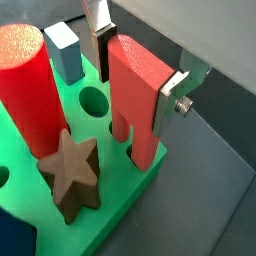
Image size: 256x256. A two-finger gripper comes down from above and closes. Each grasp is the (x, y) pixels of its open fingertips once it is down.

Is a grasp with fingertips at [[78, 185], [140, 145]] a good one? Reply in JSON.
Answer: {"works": false, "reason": "finger_hits_object"}

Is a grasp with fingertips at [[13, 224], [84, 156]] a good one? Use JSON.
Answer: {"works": false, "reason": "finger_hits_object"}

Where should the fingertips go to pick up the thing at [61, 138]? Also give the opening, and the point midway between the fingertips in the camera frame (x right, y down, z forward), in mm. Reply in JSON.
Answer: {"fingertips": [[37, 203], [109, 158]], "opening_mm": 76, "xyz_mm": [-50, 40, 160]}

